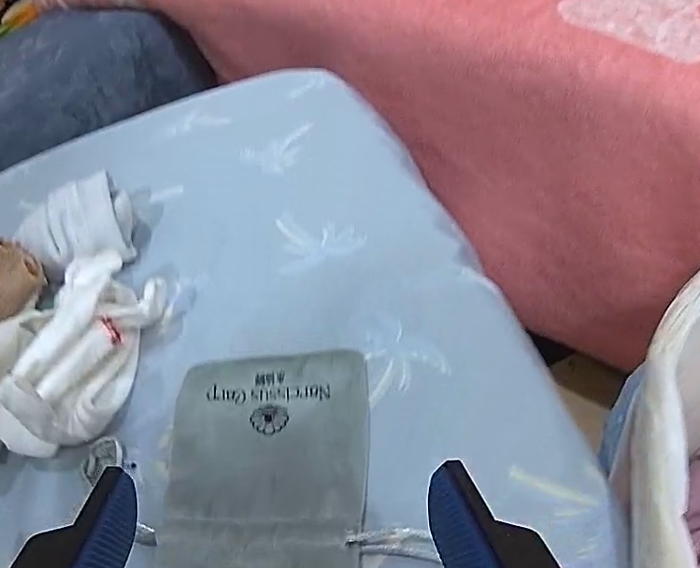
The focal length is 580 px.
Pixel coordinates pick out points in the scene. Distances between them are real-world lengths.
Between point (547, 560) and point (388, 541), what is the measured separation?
0.349 ft

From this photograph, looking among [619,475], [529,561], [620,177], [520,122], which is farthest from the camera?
[520,122]

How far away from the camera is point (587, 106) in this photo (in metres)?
0.32

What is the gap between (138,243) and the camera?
1.014 feet

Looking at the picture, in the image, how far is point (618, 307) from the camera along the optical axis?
1.220 ft

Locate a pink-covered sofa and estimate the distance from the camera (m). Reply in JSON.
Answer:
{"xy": [605, 82], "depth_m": 0.304}

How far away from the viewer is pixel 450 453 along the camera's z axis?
7.82 inches

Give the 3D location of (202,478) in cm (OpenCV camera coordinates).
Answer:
(-5.4, 7.2, 20.0)

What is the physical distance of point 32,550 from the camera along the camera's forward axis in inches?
2.98

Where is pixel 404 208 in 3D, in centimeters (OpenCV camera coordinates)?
(2.8, -3.9, 29.6)

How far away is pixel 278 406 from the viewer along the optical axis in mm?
219

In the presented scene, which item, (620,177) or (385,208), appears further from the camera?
(620,177)

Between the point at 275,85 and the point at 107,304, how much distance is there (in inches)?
9.89

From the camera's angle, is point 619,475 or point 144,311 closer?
point 619,475

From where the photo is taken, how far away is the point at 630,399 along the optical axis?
10.06 inches

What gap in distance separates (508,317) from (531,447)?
0.222ft

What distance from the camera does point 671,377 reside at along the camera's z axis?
0.18 m

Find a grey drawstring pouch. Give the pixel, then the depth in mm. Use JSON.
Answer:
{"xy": [268, 467], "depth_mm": 200}

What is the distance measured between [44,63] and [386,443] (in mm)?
684
